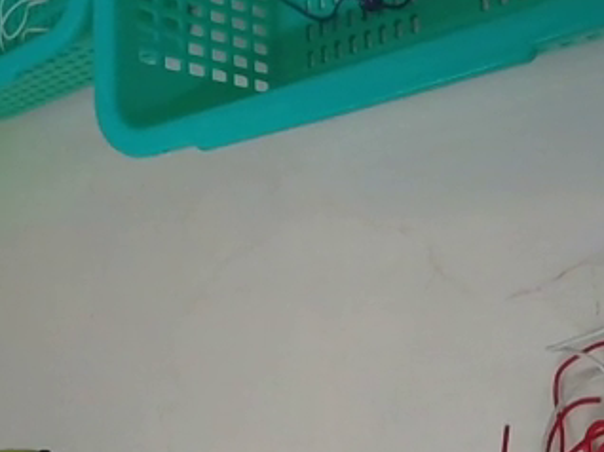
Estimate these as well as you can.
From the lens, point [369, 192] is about 0.371 meters away.
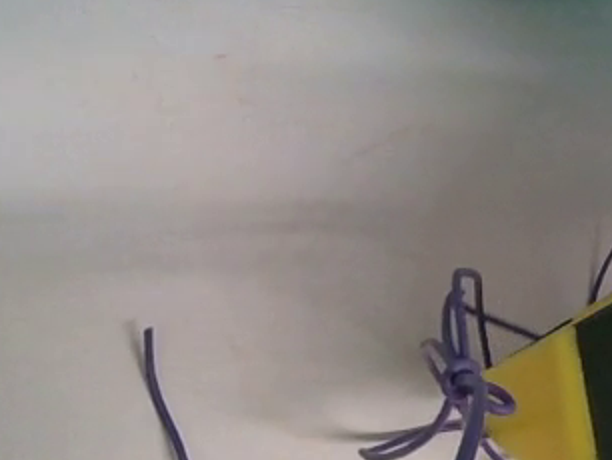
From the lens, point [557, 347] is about 0.135 meters away.
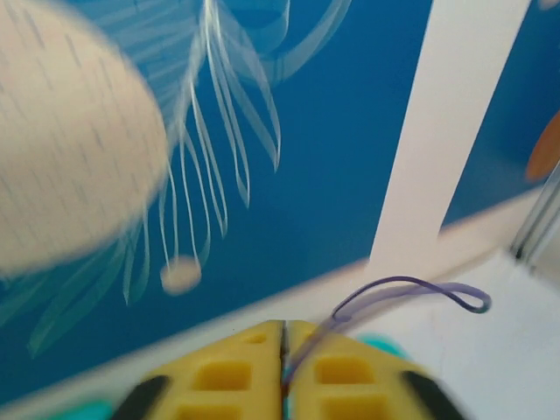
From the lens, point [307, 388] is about 0.060 meters away.
